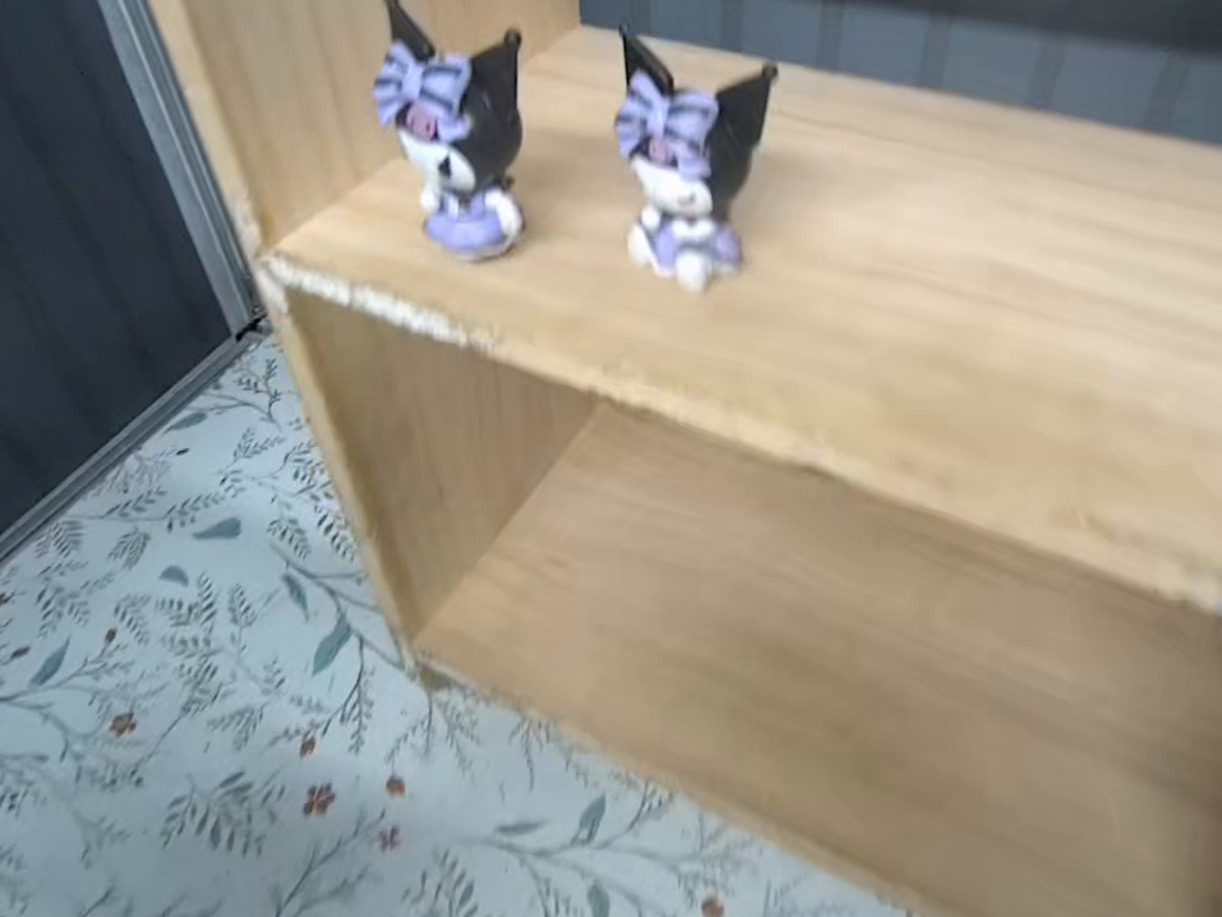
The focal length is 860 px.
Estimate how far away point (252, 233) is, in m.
0.28
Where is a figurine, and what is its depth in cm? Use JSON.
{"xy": [688, 137], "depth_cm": 22.5}
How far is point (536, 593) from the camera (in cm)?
45.3
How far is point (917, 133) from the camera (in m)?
0.32
